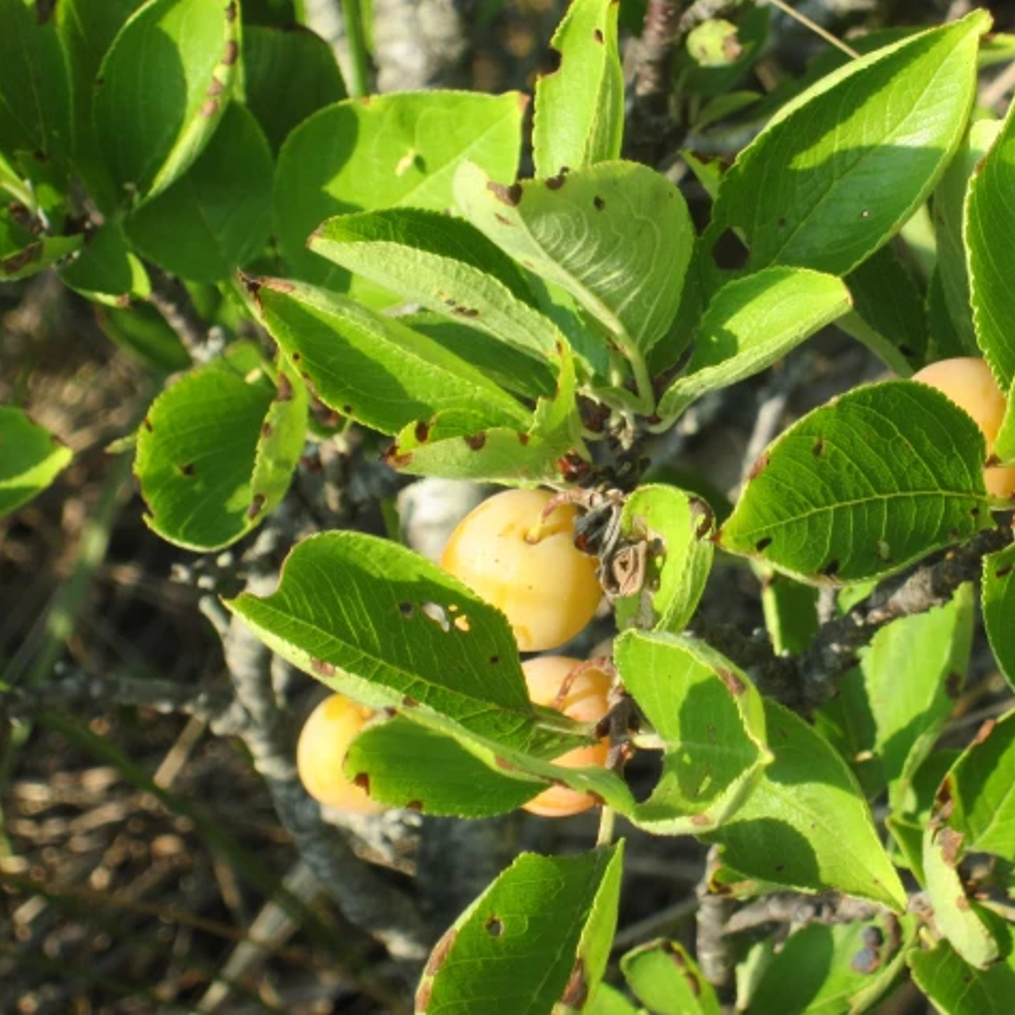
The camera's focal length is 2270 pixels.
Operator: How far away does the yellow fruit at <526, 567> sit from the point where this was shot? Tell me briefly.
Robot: Somewhere near 29.6 centimetres.
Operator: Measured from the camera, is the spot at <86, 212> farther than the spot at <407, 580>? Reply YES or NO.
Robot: YES
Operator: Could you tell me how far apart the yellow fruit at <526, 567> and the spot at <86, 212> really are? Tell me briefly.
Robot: I get 11.3 centimetres.
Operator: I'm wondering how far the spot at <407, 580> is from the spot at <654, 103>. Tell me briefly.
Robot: Estimated: 13.1 centimetres.
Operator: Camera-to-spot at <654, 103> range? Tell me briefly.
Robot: Somewhere near 38.9 centimetres.
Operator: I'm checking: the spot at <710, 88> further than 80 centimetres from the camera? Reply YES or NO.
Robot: NO
